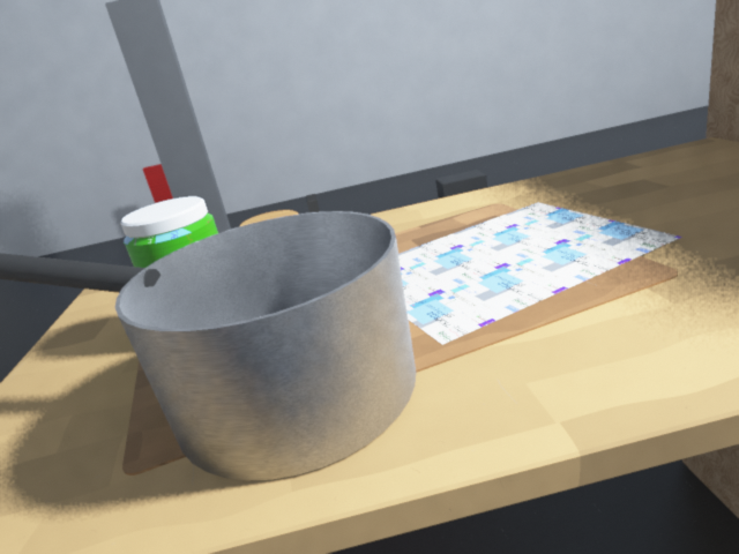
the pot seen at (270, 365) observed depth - 11.8 in
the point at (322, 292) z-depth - 19.3 in
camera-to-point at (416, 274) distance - 22.9 in
